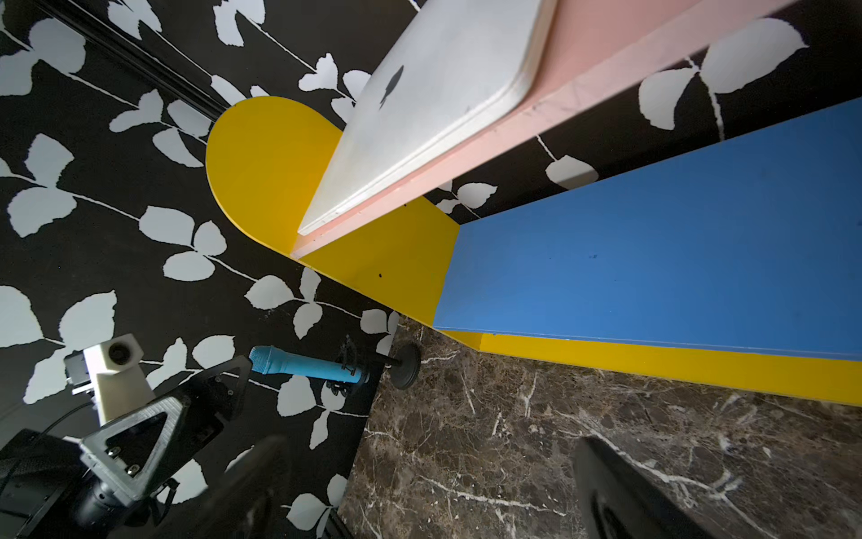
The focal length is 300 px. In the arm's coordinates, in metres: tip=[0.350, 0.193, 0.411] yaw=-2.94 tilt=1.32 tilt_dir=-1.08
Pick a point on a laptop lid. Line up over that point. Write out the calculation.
Laptop lid: at (433, 107)
Where the gripper would land: (729, 531)
Offset right in the image ≈ 0.034 m, after correcting for the viewing angle (in raw pixels, the point is left of the landing spot)
Offset up in the image ≈ 0.139 m
Image right, in the arm's axes = (cos(yaw), sin(yaw)) = (cos(-2.94), sin(-2.94)) = (-0.980, -0.200)
Image up, in the arm's axes = (-sin(yaw), cos(yaw)) = (0.200, -0.980)
Move = offset right × image right + offset up × image up = 0.034 × (-0.980, -0.200) + 0.139 × (0.200, -0.980) = (-0.006, -0.143) m
Goal = tip + move = (0.350, 0.193) + (-0.006, -0.143) = (0.344, 0.050) m
Distance to move = √((-0.006)² + (-0.143)²) = 0.143 m
Lined up to begin with (within 0.02 m)? 0.143 ≥ 0.02, so no
